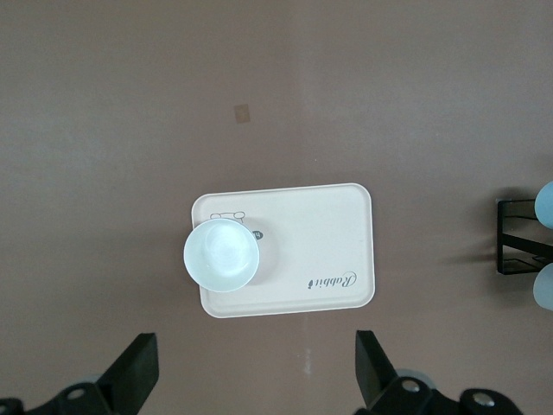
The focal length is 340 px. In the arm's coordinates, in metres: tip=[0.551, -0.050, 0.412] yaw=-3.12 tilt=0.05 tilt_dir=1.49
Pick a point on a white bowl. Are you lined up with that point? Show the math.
White bowl: pixel (221, 250)
Spot straight below the gripper: (274, 215)
Error right in the picture ~ -0.090 m
Error up in the picture ~ -0.057 m
Picture right, in the arm's axes = (cos(yaw), sin(yaw)) = (cos(-3.12), sin(-3.12)) = (-1.000, -0.022)
Picture up, in the arm's axes = (-sin(yaw), cos(yaw)) = (0.022, -1.000)
Move = error right * picture right + error up * picture up = -0.090 * (-1.000, -0.022) + (-0.057) * (0.022, -1.000) = (0.089, 0.059) m
Goal = tip + move = (0.551, -0.050) + (0.089, 0.059) = (0.640, 0.009) m
Distance to move = sqrt(0.089**2 + 0.059**2) = 0.107 m
Lined up (within 0.02 m)? 0.107 >= 0.02, so no
